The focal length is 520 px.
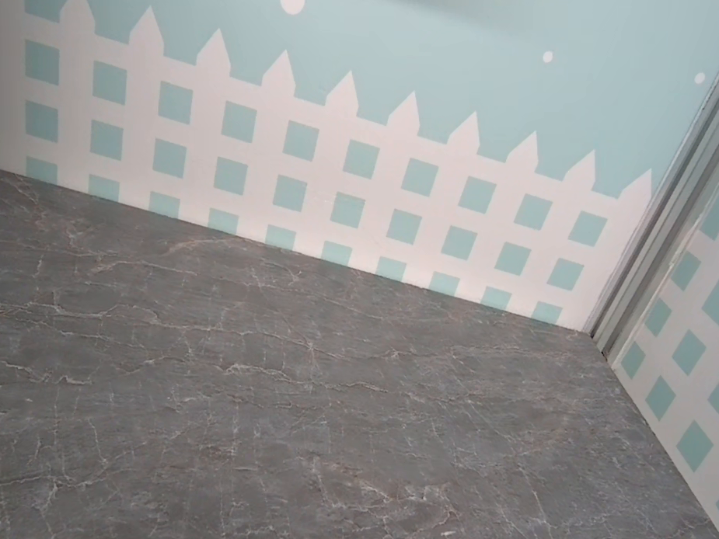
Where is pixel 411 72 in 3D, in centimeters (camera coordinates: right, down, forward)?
(4.7, -16.6, 48.5)

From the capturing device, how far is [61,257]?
1.266 ft

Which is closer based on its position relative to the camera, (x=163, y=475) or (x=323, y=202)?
(x=163, y=475)

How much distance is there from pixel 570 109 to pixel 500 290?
7.12 inches

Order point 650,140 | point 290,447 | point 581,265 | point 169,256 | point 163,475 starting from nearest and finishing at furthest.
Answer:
point 163,475
point 290,447
point 169,256
point 650,140
point 581,265

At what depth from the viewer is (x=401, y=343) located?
419 mm

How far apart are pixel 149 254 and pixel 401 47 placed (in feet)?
0.902

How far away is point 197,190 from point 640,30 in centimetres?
42.9

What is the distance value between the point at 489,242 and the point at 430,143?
4.56 inches

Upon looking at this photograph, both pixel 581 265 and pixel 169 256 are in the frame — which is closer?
pixel 169 256

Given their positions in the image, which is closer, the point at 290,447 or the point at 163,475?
the point at 163,475

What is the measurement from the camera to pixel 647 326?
0.532 m

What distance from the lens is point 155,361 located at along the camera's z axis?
0.321 meters

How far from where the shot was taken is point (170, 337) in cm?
34.5

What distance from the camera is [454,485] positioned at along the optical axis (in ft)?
0.990

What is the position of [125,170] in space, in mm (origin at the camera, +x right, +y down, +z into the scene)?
(-231, -90, 522)

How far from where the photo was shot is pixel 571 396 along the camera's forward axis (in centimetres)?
42.7

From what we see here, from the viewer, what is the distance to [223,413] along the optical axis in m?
0.299

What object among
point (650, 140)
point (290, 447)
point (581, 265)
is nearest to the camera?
point (290, 447)

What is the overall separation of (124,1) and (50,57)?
86mm

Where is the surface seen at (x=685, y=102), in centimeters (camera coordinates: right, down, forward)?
(29.9, -14.2, 49.0)

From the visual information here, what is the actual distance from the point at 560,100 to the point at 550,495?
333 mm

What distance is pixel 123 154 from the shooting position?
0.515 meters
